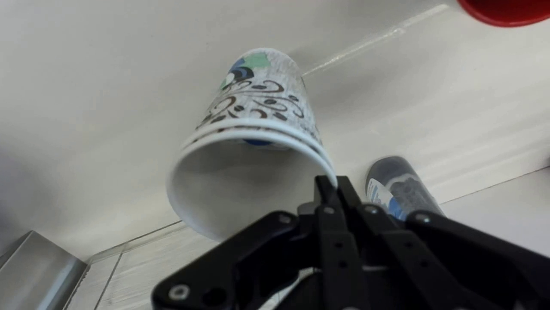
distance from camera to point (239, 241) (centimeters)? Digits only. 10.6
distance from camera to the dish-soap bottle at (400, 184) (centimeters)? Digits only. 29.5
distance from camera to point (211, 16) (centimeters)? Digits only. 25.1
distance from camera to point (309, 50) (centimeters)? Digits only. 26.8
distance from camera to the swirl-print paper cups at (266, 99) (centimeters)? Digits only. 15.7
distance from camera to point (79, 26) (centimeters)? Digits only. 25.1
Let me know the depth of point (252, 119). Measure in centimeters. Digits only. 14.0
